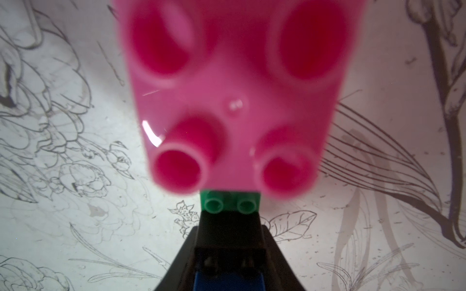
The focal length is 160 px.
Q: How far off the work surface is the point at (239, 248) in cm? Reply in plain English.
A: Its height is 3.8 centimetres.
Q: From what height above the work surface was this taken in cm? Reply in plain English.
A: It's 8.3 centimetres up.
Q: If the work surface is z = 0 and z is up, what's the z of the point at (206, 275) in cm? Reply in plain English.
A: Its height is 4.3 centimetres.
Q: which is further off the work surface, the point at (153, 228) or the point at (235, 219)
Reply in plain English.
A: It's the point at (235, 219).
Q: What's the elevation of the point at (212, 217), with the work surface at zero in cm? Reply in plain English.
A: Its height is 2.3 centimetres.
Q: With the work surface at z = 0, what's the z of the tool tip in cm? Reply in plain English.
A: I'd estimate 2.0 centimetres.
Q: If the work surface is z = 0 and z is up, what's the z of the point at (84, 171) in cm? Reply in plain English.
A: Its height is 0.0 centimetres.
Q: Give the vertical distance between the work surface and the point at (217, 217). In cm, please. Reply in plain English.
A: Its height is 2.3 centimetres.
